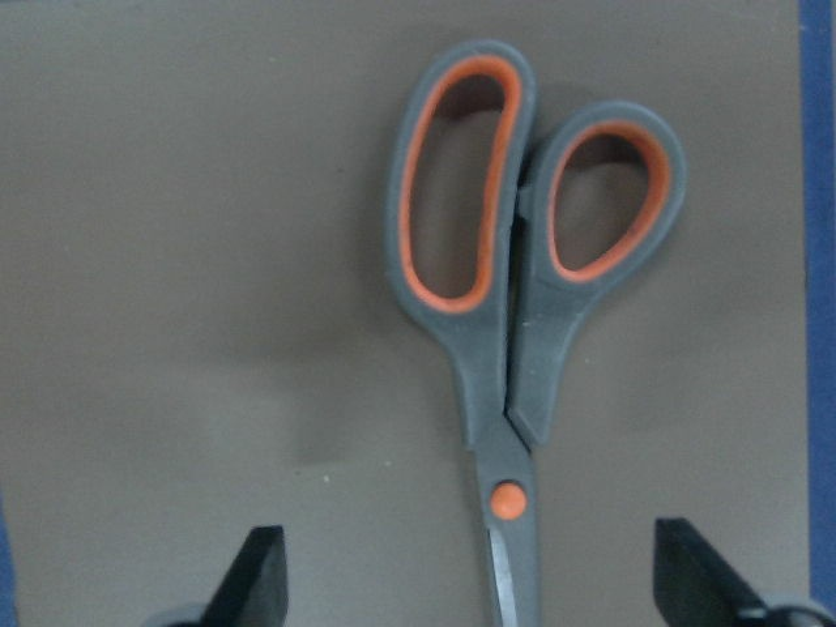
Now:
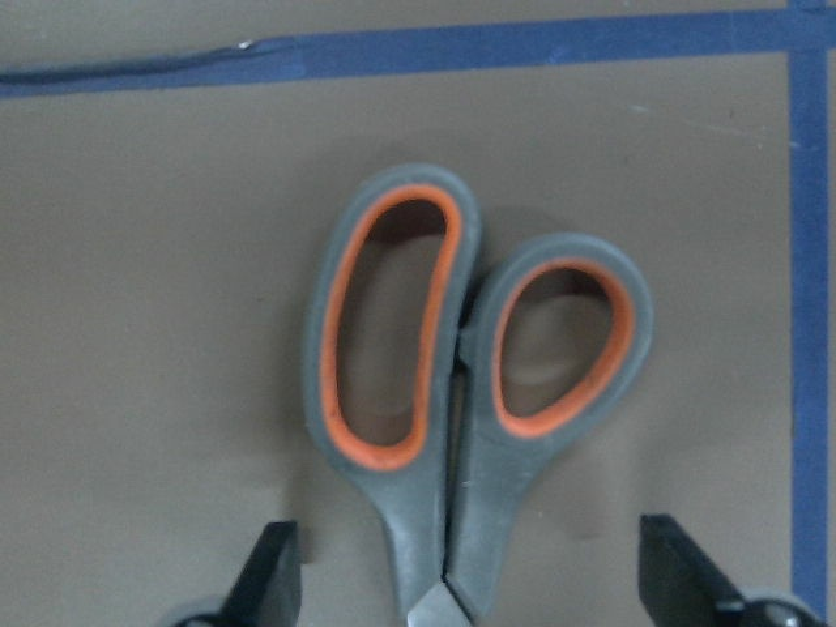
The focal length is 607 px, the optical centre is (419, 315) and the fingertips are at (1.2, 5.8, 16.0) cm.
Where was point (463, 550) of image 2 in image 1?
[523, 383]
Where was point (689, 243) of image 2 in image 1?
[714, 113]
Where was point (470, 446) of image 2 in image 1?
[529, 290]
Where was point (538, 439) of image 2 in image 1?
[588, 282]
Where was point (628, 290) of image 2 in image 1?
[665, 148]
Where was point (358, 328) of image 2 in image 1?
[427, 194]
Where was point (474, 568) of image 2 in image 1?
[533, 401]
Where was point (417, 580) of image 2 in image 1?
[482, 413]
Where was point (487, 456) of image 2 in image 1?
[544, 299]
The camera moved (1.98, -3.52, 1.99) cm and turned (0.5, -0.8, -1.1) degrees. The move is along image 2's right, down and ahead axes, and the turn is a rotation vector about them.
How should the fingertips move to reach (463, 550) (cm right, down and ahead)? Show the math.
In image 1: (523, 383)
Lens distortion: small
Corrected for the turn = (523, 383) rotated by (-0.5, 0.8, 1.1) degrees = (530, 391)
Disparity in y = 391 - 550 = -159 px
Pixels from centre = 391 - 315 = 76 px
Depth = (focal length * move down - pixels from centre * move ahead) / disparity = (607 * (-3.52) - 76 * 1.99) / (-159) = (-2136.64 - 151.24) / (-159) = -2287.88 / (-159) = 14.4 cm
Right of the camera = (x - centre x) * depth / focal length = (463 - 419) * 14.4 / 607 = 1.0 cm
Down from the camera = (y - centre y) * depth / focal length = (550 - 315) * 14.4 / 607 = 5.6 cm
Offset = (right, down, depth) - fingertips = (1.0, 5.6, 14.4) - (1.2, 5.8, 16.0) = (-0.2, -0.2, -1.6) cm
Would closing now pinch that exact spot? yes
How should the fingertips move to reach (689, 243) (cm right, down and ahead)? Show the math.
In image 1: (714, 113)
Lens distortion: small
Corrected for the turn = (714, 113) rotated by (-0.5, 0.8, 1.1) degrees = (727, 123)
Disparity in y = 123 - 243 = -120 px
Pixels from centre = 123 - 315 = -192 px
Depth = (focal length * move down - pixels from centre * move ahead) / disparity = (607 * (-3.52) - (-192) * 1.99) / (-120) = (-2136.64 - (-382.08)) / (-120) = -1754.56 / (-120) = 14.6 cm
Right of the camera = (x - centre x) * depth / focal length = (689 - 419) * 14.6 / 607 = 6.5 cm
Down from the camera = (y - centre y) * depth / focal length = (243 - 315) * 14.6 / 607 = -1.7 cm
Offset = (right, down, depth) - fingertips = (6.5, -1.7, 14.6) - (1.2, 5.8, 16.0) = (5.3, -7.5, -1.4) cm
Would closing now pinch that exact spot? no
